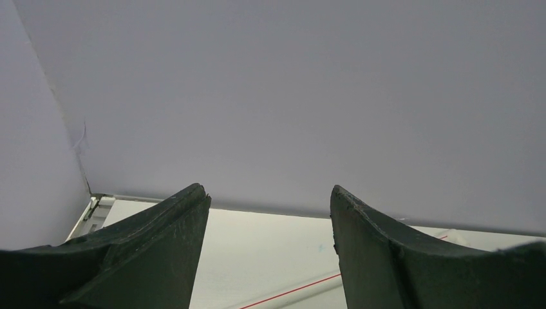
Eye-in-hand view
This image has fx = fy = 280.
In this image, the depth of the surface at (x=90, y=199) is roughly 591 mm.
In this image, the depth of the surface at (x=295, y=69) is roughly 427 mm.
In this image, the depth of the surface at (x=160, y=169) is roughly 551 mm.
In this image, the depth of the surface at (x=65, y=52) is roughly 404 mm.
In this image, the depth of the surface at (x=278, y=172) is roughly 563 mm.
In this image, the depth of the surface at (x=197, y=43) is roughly 399 mm.
